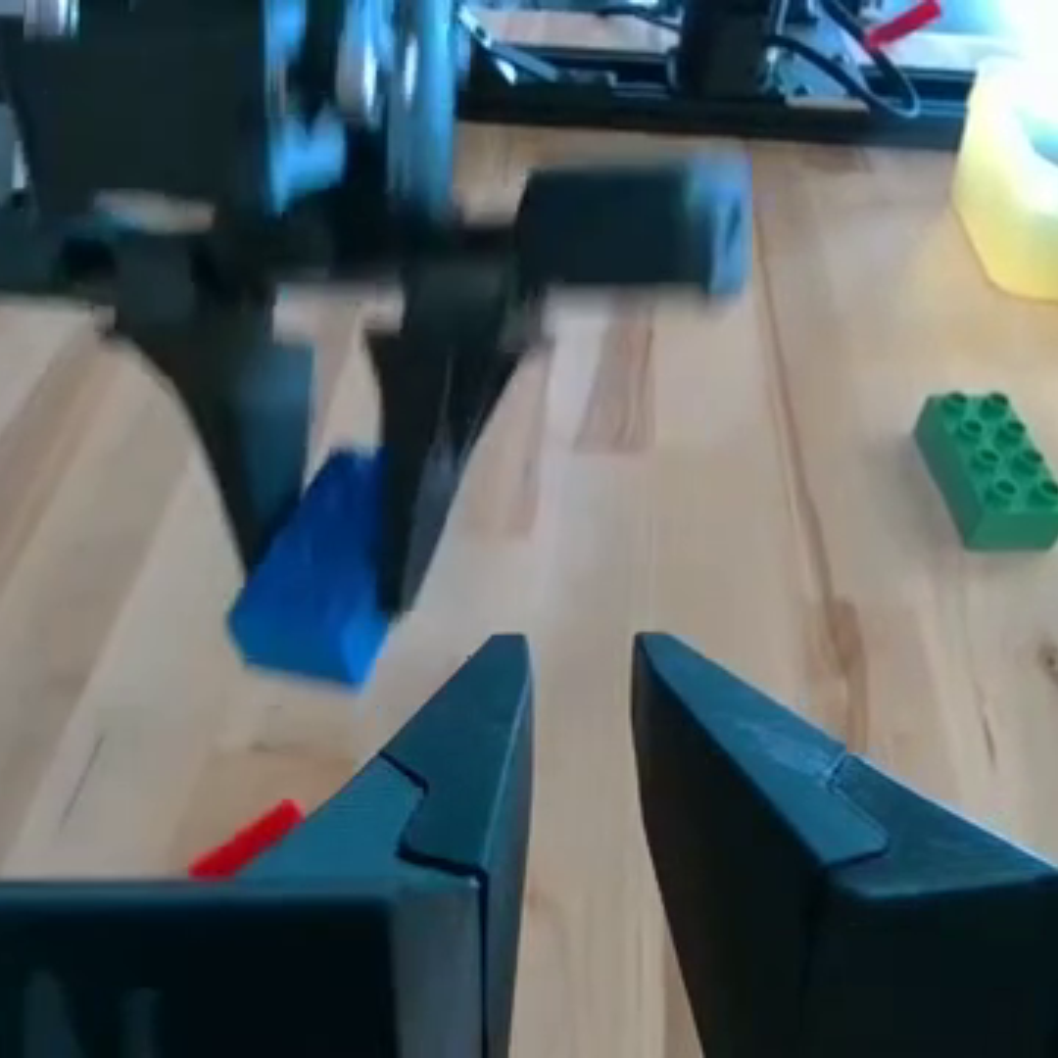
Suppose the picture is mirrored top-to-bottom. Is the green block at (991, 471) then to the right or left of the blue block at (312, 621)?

Right

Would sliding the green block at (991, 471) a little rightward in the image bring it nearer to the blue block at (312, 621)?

No

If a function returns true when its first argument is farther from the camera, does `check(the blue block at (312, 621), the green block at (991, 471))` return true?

No

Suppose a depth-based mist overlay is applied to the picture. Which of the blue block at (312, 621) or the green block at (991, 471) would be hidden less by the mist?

The blue block

